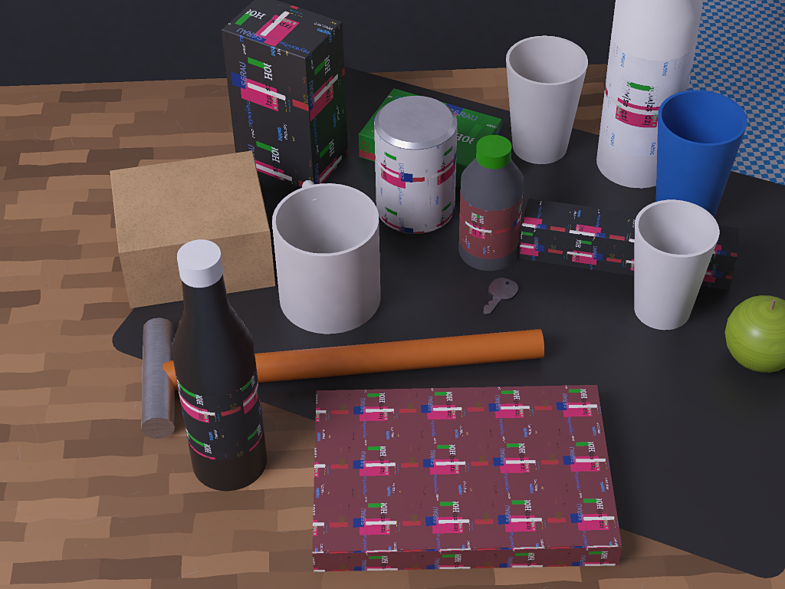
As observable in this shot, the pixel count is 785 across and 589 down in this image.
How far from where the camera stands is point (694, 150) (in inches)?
49.01

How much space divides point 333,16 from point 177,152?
0.332 metres

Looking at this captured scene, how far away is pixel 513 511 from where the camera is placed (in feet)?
3.552

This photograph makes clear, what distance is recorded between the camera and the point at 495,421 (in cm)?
114.3

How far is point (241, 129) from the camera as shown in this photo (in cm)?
136.7

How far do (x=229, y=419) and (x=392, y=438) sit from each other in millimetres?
139

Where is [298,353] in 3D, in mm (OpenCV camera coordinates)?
(-78, 50, 1195)

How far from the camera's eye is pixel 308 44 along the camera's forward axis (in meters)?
1.273

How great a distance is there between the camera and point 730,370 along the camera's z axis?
1211mm

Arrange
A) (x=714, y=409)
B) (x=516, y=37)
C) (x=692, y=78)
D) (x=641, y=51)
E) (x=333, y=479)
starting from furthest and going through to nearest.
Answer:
(x=692, y=78)
(x=516, y=37)
(x=641, y=51)
(x=714, y=409)
(x=333, y=479)

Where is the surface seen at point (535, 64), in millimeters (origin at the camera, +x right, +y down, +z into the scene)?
(138, -222, 1383)

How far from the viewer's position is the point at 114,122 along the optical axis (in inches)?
57.11

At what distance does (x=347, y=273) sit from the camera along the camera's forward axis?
1197mm

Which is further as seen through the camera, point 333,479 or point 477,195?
point 477,195

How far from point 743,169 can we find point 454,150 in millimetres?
1142

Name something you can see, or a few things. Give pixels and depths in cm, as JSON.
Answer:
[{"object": "book", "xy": [462, 479], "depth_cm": 110.4}, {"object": "can", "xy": [415, 164], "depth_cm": 126.5}]

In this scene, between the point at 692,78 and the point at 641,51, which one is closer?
the point at 641,51

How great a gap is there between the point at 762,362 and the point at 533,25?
637 mm
